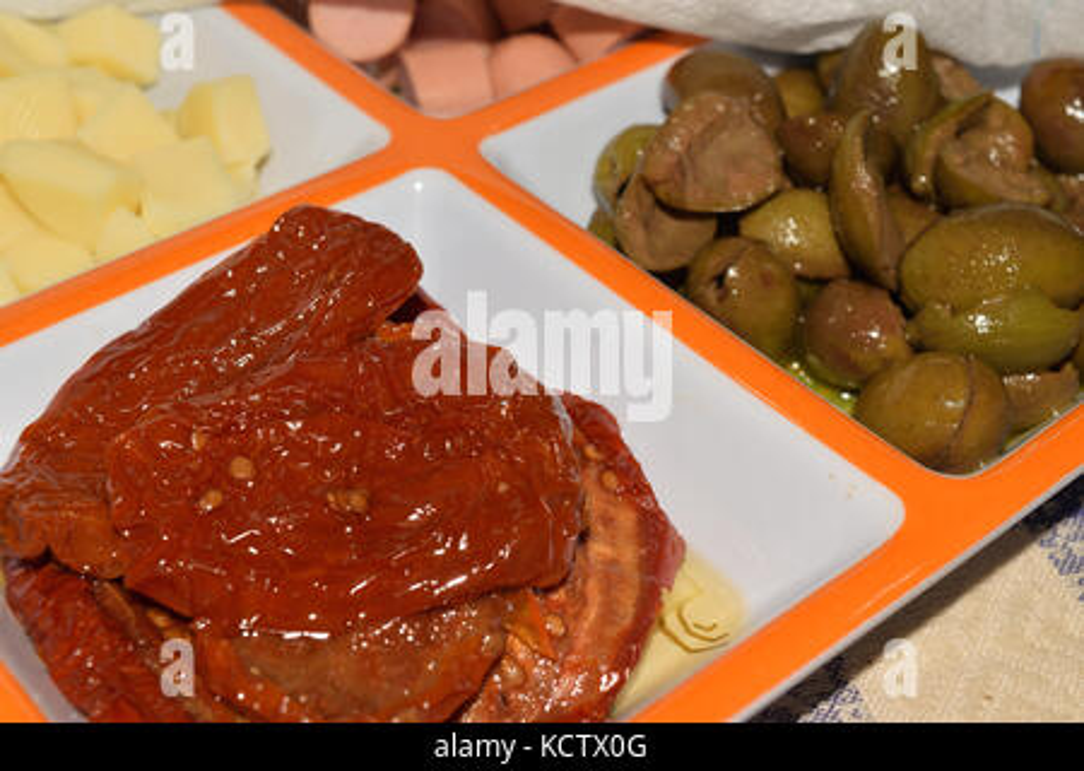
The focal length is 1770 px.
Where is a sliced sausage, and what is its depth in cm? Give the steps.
Position in the image: (446, 75)
Endpoints: (403, 71), (492, 85)
Size in the image = √((492 − 403)² + (85 − 71)²) = 90 px
Actual size ≈ 1.5 cm
Distance = focal length × actual size ÷ size in the image = 1770 × 1.5 ÷ 90 = 29.5 cm
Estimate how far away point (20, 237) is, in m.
0.261
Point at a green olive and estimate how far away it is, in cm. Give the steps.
Position in the image: (863, 208)
Endpoints: (849, 121), (885, 287)
Size in the image = √((885 − 849)² + (287 − 121)²) = 170 px
Actual size ≈ 2.4 cm
Distance = focal length × actual size ÷ size in the image = 1770 × 2.4 ÷ 170 = 25.0 cm
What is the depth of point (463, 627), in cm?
20.4
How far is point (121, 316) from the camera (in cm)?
24.2
